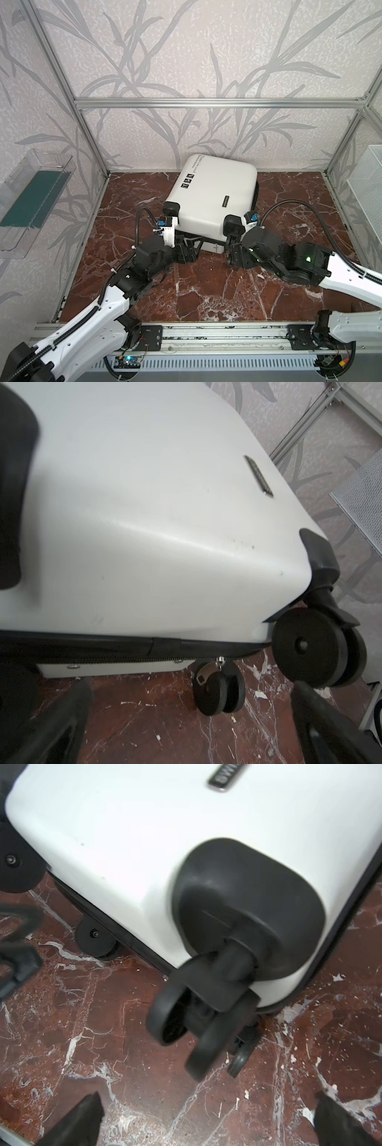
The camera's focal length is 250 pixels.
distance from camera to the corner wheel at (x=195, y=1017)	5.3 in
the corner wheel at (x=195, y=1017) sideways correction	0.1 in left
